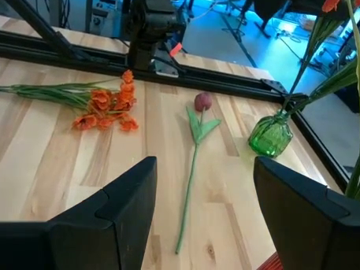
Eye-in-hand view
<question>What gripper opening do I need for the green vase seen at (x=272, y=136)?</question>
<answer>76 mm</answer>
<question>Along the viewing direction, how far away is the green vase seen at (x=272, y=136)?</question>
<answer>455 mm</answer>
